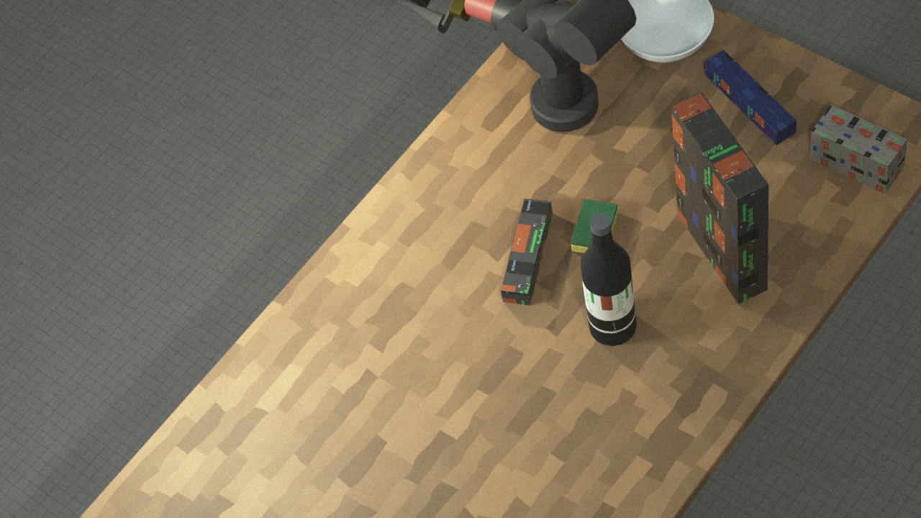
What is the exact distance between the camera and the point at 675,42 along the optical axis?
3341 millimetres

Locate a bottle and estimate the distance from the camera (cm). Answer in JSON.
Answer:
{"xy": [608, 286], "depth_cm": 288.3}

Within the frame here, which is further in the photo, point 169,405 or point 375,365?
point 169,405

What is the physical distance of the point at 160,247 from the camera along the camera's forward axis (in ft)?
13.456

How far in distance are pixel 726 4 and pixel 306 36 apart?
95.6 cm

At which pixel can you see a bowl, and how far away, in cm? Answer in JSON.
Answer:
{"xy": [669, 29], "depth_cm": 335.9}

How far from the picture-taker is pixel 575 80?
126.17 inches

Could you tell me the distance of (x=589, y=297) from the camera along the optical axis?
9.624 feet

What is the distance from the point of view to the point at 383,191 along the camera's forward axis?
3254 millimetres

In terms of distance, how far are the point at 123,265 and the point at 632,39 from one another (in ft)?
4.359

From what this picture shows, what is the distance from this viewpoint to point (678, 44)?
3.337m

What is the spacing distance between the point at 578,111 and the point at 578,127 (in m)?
0.031

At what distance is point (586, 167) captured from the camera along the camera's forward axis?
10.585 feet

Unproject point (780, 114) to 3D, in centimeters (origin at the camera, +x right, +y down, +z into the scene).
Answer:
(53.6, -24.2, 318.9)

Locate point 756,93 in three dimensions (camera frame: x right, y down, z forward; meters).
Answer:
(0.501, -0.279, 3.219)

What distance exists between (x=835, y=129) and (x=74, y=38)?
2.056 metres

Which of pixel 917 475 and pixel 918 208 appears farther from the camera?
pixel 918 208

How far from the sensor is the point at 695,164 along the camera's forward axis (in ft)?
9.578

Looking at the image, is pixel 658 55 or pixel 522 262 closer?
pixel 522 262
